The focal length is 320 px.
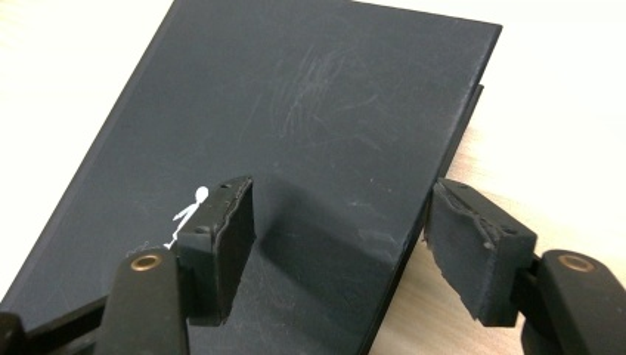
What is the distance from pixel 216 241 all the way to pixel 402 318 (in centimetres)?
9.3

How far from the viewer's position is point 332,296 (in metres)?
0.089

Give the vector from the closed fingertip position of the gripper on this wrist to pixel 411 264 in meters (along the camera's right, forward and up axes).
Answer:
(0.032, 0.019, -0.027)

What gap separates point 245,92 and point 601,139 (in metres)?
0.139

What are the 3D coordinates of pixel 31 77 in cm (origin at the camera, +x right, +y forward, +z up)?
(-21.2, 24.1, 7.6)

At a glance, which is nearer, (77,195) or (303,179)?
(303,179)

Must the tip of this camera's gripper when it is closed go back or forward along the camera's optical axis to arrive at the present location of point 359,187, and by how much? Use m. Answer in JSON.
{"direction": "back", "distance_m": 0.018}

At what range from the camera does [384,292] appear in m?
0.085

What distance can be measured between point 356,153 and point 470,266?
4.3cm

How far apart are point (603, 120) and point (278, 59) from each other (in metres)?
0.130

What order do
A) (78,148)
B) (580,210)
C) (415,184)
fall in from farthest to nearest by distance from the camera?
(78,148)
(580,210)
(415,184)

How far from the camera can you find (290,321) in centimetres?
9.1

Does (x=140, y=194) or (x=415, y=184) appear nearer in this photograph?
(x=415, y=184)

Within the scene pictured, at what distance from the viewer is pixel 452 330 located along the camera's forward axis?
12.2 cm

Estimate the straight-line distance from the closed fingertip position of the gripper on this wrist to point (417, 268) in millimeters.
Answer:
48

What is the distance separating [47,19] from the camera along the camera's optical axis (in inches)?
10.00

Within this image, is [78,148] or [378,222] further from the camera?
[78,148]

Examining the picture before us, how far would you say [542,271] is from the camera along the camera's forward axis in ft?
0.200

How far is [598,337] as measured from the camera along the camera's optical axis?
1.81 inches

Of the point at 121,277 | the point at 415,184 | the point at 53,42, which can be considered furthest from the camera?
the point at 53,42

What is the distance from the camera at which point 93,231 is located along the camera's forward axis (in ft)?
0.410

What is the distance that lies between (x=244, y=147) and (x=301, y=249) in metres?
0.041

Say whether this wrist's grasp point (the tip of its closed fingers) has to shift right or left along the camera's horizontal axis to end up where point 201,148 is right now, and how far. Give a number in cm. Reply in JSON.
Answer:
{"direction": "left", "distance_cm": 5.0}

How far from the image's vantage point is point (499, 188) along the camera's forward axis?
13.0 centimetres

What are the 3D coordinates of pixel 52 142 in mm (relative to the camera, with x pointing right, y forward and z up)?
(-176, 216, 24)

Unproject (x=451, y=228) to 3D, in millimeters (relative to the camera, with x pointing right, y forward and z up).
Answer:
(34, 79, -12)

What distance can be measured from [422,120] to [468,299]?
4.9 cm
